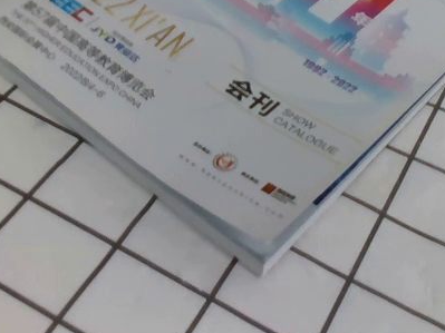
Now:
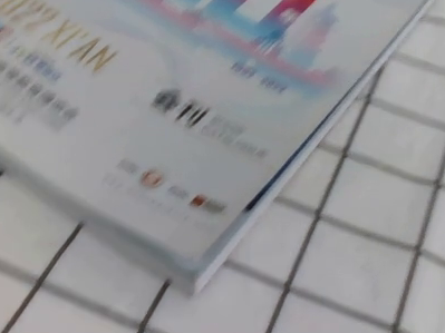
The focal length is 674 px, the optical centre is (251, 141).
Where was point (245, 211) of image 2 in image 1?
[315, 203]
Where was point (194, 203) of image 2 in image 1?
[265, 190]
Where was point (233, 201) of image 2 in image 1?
[303, 192]
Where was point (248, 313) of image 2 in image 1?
[310, 303]
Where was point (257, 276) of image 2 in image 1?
[320, 268]
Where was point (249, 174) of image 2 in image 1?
[319, 167]
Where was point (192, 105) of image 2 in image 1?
[264, 96]
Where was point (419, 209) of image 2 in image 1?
out of view
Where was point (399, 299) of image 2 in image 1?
out of view
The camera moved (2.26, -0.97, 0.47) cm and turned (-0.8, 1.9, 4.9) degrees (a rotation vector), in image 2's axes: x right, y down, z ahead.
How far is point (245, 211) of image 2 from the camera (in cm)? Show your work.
In image 1: (315, 203)
Lens distortion: small
With the camera's turn undone = (315, 203) rotated by (0.8, -1.9, -4.9) degrees = (297, 189)
Shift in x = 297 - 245 = 52 px
Pixels from centre = 297 - 251 = 46 px
Depth = (focal length * move right - pixels from centre * move ahead) / shift = (674 * 2.26 - 46 * 0.47) / 52 = (1523.24 - 21.62) / 52 = 1501.62 / 52 = 28.9 cm
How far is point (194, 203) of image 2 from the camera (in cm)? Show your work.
In image 1: (265, 190)
Lens distortion: small
With the camera's turn undone = (265, 190) rotated by (0.8, -1.9, -4.9) degrees = (246, 180)
Shift in x = 246 - 194 = 52 px
Pixels from centre = 246 - 251 = -5 px
Depth = (focal length * move right - pixels from centre * move ahead) / shift = (674 * 2.26 - (-5) * 0.47) / 52 = (1523.24 - (-2.35)) / 52 = 1525.59 / 52 = 29.3 cm
